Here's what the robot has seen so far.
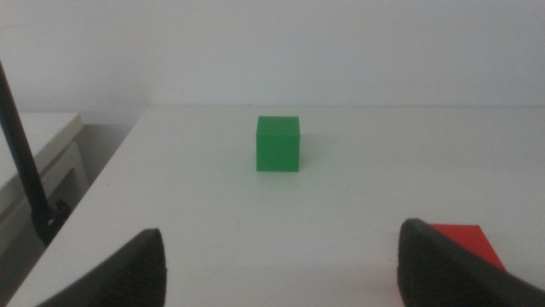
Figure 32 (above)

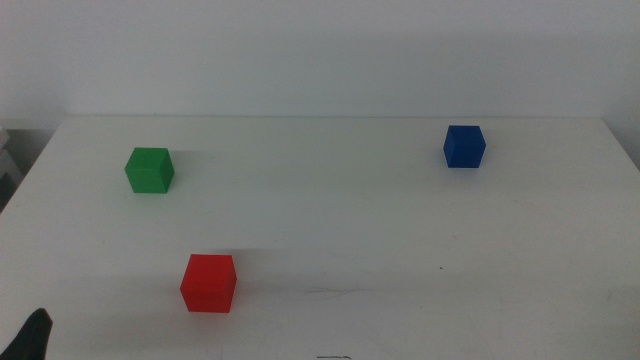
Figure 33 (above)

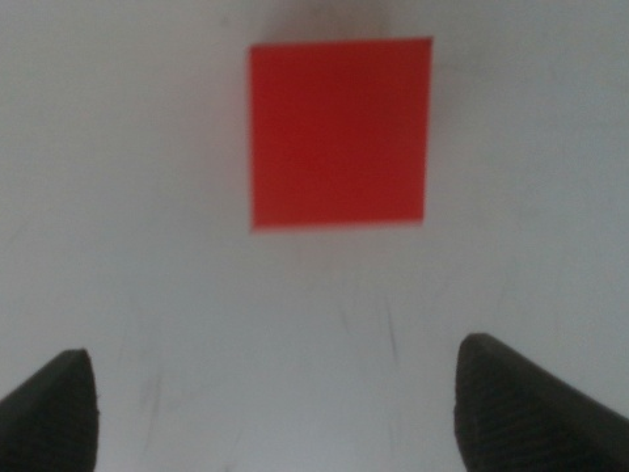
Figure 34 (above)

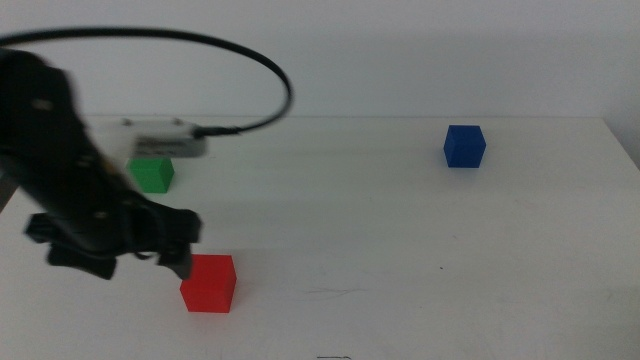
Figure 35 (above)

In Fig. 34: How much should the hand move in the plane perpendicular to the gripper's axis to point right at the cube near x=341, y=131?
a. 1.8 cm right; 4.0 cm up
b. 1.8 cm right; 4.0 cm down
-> a
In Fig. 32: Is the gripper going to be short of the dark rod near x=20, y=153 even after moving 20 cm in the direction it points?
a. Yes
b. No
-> a
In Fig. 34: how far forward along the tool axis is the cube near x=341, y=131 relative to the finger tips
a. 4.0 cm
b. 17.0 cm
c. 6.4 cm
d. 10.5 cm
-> c
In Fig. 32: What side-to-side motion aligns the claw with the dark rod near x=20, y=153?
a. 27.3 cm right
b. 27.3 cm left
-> b
